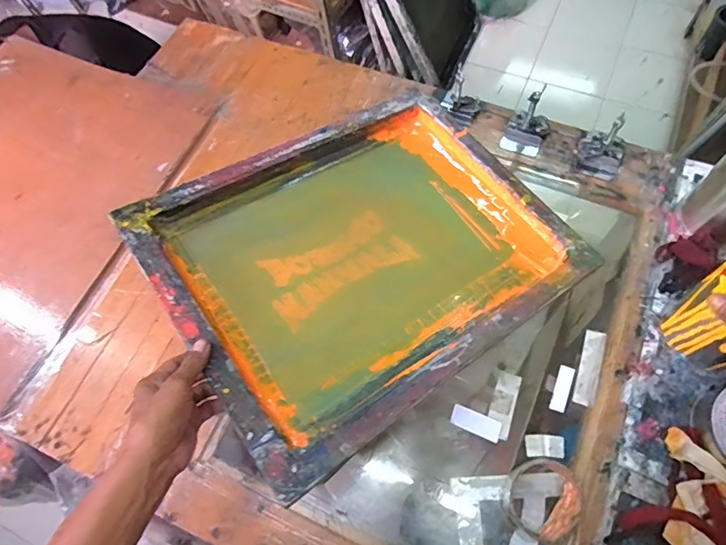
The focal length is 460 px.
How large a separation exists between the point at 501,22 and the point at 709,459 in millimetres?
1847

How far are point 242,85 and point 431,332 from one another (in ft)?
1.913

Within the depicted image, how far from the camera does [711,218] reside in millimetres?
604

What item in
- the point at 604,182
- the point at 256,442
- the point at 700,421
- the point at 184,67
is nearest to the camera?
the point at 256,442

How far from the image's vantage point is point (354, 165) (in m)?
0.704

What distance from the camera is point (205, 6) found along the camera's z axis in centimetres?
192.2

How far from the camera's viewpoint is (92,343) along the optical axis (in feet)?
2.213

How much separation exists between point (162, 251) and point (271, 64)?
1.560ft

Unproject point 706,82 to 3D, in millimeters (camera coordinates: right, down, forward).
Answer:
(1040, -575, 1343)

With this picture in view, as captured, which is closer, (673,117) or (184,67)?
(184,67)

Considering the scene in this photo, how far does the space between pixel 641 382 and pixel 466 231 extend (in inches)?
11.80

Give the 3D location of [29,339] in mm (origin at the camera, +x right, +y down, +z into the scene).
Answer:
(-457, 92, 671)

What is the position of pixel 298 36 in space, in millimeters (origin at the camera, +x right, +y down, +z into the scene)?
(-262, -979, 1948)

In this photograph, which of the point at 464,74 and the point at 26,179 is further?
the point at 464,74

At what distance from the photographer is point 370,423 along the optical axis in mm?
489

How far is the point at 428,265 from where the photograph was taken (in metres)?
0.626

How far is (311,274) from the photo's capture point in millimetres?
606

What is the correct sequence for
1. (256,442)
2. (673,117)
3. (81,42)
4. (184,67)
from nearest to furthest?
(256,442)
(184,67)
(81,42)
(673,117)

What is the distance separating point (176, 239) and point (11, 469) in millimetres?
571

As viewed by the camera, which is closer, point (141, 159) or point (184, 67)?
point (141, 159)

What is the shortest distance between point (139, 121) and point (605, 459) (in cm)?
87.0

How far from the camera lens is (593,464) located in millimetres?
545

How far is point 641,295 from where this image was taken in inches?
24.08
